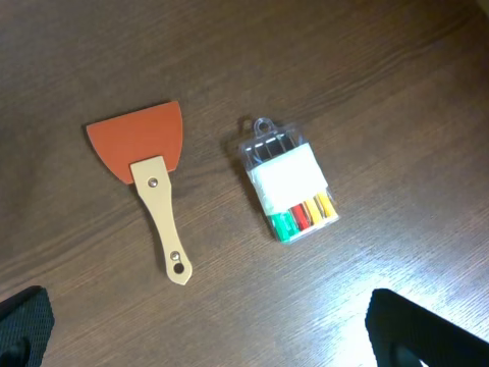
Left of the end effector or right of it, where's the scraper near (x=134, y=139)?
left
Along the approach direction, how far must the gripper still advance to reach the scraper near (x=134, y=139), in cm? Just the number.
25.7
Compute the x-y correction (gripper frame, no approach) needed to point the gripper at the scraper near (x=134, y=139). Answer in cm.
left by 7.5, down by 3.0
